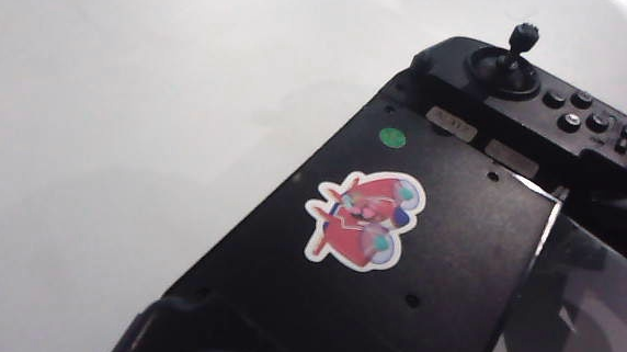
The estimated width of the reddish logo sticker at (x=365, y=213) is 3.5 cm.
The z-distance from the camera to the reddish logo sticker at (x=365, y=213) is 16.7 cm.
